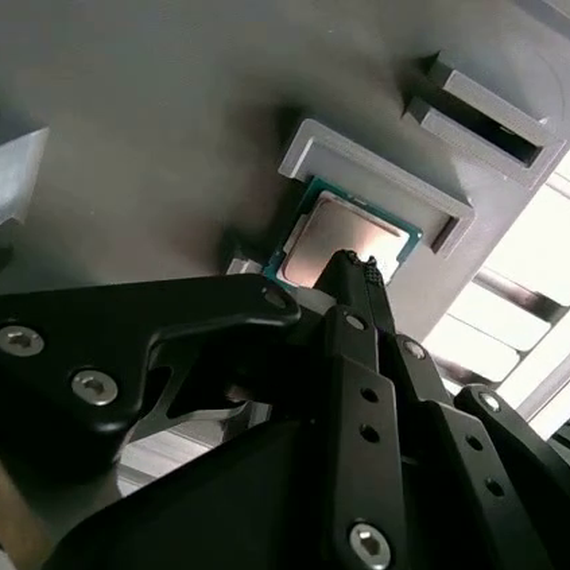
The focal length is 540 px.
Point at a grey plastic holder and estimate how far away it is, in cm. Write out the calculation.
Pixel: (320, 151)
Edges: (290, 143), (464, 232)
Span in pixels = sqrt((464 - 290)**2 + (232 - 143)**2) = 195 px
Physical span ~ 5.8 cm
Distance from the camera = focal length * physical span / span in pixels = 540 * 5.8 / 195 = 16.1 cm
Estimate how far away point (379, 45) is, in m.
0.146
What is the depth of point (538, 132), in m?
0.134
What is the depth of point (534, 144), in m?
0.135
